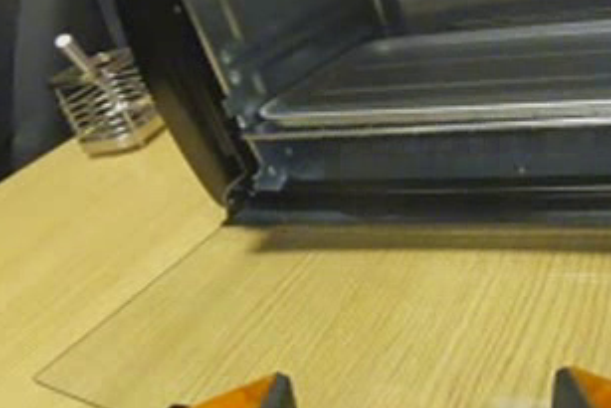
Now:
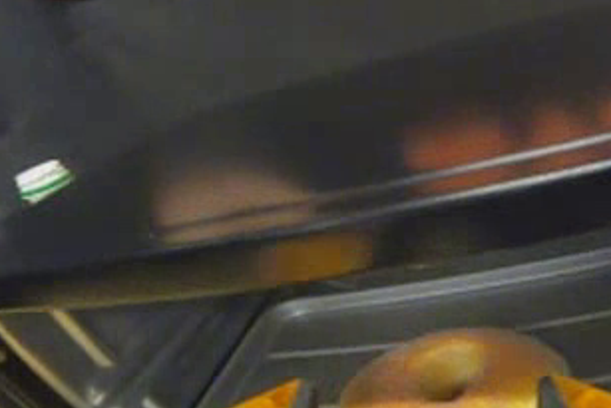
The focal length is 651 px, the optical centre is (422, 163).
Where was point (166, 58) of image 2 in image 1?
out of view
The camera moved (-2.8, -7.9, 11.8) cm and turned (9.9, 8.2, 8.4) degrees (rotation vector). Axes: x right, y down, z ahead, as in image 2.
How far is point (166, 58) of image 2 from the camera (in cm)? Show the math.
In image 1: out of view, so can't triangulate
Estimated depth ≈ 80.4 cm
